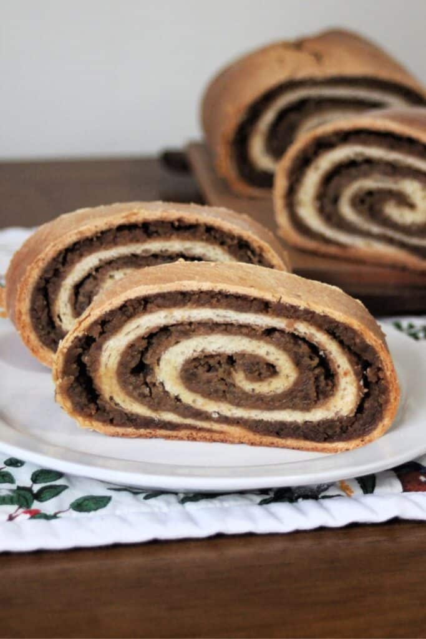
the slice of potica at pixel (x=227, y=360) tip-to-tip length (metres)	0.110
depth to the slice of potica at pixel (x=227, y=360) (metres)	0.519
